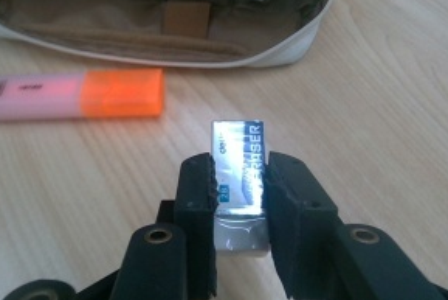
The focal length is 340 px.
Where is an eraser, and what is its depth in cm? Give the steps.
Pixel: (239, 185)
Edge pixels: (237, 122), (241, 251)
Span in pixels = sqrt((241 - 237)**2 + (251 - 122)**2) = 129 px
True span ~ 3.5 cm
Distance = focal length * true span / span in pixels = 340 * 3.5 / 129 = 9.2 cm
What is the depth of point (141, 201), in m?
0.15
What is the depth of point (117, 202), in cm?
15.5
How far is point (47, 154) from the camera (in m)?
0.17
